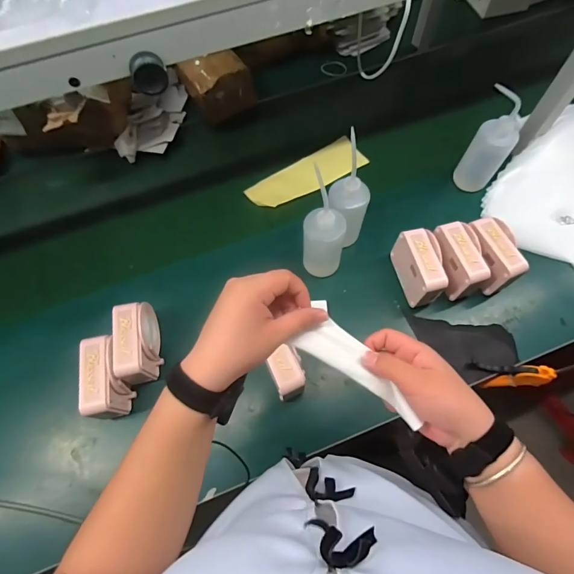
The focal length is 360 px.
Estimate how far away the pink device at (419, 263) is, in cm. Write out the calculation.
Opposite edges: (406, 230), (432, 302)
Real size: about 14.6 cm
Size in the image = sqrt((432 - 406)^2 + (302 - 230)^2) = 77 px
Distance from the camera = focal length * real size / size in the image = 360 * 14.6 / 77 = 68.3 cm
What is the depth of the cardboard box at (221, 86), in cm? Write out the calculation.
Opposite edges: (201, 56), (230, 117)
Real size: about 16.8 cm
Size in the image = sqrt((230 - 201)^2 + (117 - 56)^2) = 68 px
Distance from the camera = focal length * real size / size in the image = 360 * 16.8 / 68 = 88.9 cm
